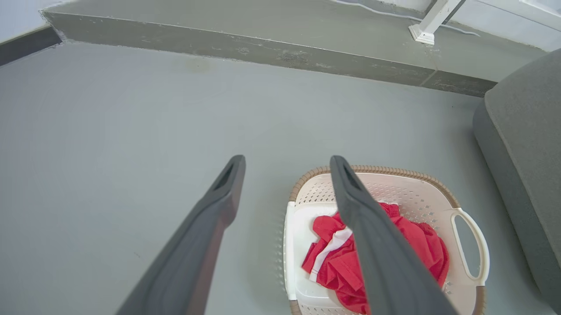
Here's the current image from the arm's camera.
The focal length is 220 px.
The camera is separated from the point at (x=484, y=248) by 28.8 centimetres.
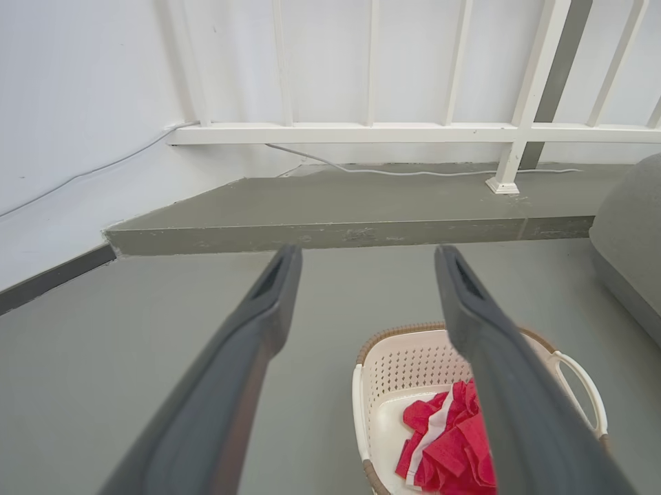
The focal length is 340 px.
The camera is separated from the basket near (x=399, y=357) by 50.4 centimetres.
